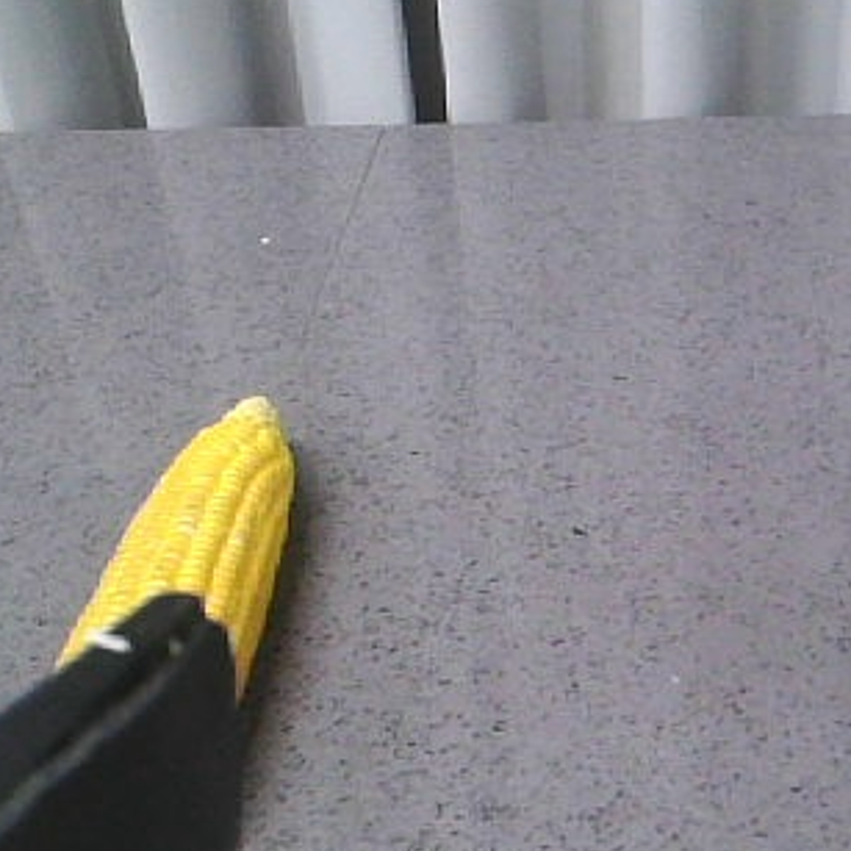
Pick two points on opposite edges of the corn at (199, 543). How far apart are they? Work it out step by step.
True size ≈ 4.5 cm
Edge pixels: (134, 521), (276, 569)
Size in the image = sqrt((276 - 134)^2 + (569 - 521)^2) = 150 px
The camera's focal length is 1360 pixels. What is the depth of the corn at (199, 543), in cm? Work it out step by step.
Distance from the camera = focal length * true size / size in the image = 1360 * 4.5 / 150 = 40.8 cm
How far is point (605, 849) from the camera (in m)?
0.36
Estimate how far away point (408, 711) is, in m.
0.41
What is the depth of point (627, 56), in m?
0.78
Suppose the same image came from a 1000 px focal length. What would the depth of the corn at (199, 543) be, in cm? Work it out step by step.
Distance from the camera = focal length * true size / size in the image = 1000 * 4.5 / 150 = 30.0 cm
